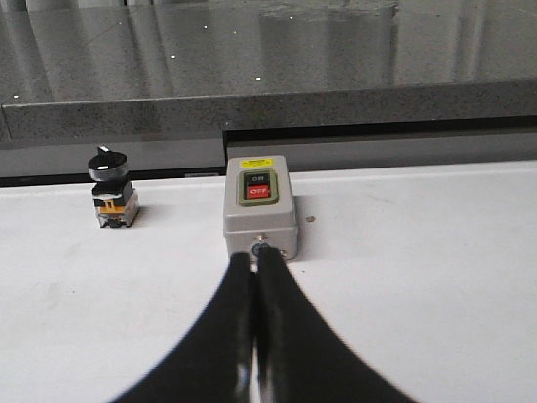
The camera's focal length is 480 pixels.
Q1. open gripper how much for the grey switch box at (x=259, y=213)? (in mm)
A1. 55mm

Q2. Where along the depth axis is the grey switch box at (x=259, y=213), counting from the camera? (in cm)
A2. 37.6cm

